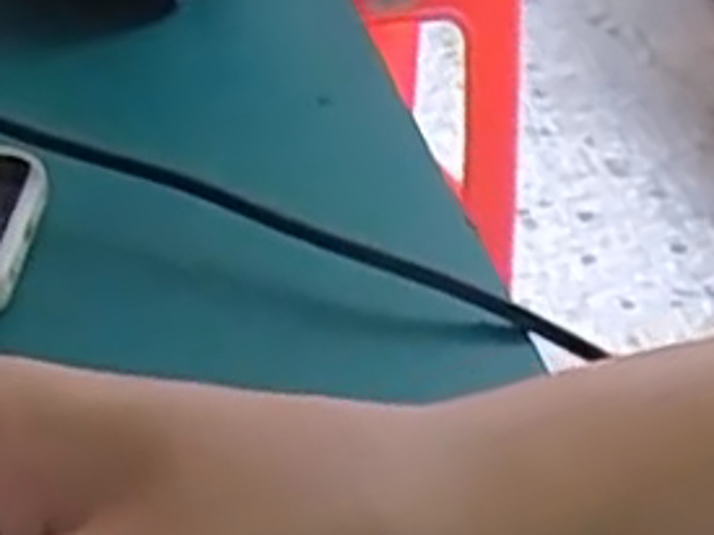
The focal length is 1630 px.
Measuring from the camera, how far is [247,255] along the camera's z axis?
0.435 meters

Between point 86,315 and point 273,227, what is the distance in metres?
0.059

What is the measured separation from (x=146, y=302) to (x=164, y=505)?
23.4 cm

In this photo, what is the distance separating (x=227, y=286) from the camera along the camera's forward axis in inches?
17.17

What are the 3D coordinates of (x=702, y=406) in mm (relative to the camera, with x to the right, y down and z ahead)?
(55, 22, 263)

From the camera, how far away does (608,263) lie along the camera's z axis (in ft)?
6.304

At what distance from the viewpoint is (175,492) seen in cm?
21.4

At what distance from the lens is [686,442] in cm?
25.6

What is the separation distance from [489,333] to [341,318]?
0.128 ft

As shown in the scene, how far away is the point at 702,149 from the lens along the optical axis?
7.290 feet

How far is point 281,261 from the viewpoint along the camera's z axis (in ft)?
1.416

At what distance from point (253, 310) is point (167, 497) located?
221 mm

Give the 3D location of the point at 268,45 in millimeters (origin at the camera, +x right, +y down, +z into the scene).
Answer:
(-30, -76, 557)

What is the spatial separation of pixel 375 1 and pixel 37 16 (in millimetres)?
937

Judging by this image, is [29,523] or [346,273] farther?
[346,273]

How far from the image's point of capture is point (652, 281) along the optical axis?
6.228 feet

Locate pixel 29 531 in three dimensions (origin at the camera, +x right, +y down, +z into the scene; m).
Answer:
(-0.044, 0.035, 0.217)

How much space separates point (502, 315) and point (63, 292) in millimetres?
122

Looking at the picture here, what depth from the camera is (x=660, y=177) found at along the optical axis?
83.59 inches
